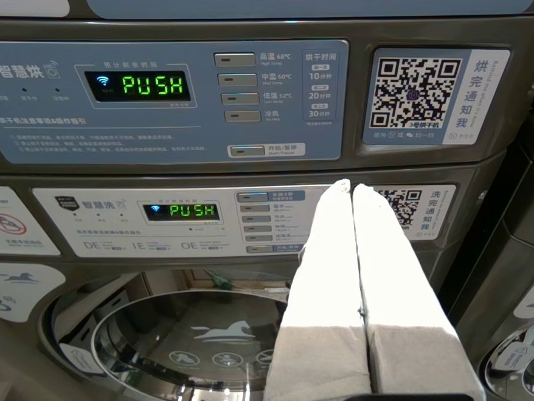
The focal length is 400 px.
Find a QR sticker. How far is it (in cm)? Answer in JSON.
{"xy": [415, 80], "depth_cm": 29.9}
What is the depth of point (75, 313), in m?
0.574
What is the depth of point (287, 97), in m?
0.295
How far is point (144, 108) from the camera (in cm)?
29.5
